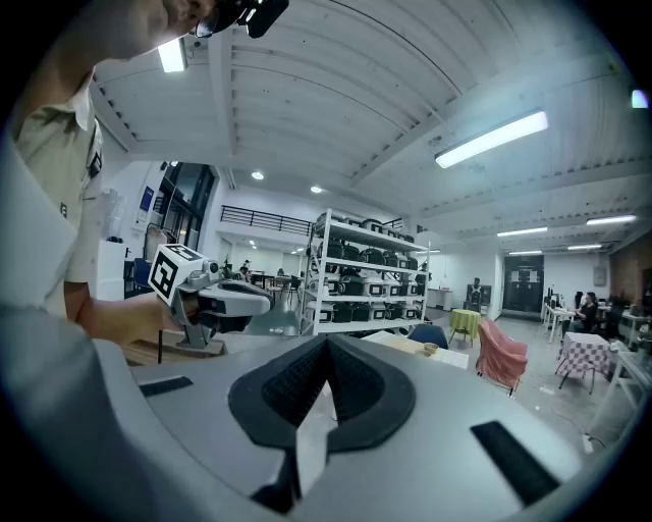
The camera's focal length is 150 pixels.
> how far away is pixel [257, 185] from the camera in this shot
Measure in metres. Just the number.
6.451
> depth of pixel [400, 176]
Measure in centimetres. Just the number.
220.2
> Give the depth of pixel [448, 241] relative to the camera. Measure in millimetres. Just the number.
4954
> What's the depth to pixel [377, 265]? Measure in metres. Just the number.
1.967
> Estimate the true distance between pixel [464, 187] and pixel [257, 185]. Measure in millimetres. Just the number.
7581
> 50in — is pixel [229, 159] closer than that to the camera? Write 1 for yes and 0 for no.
0
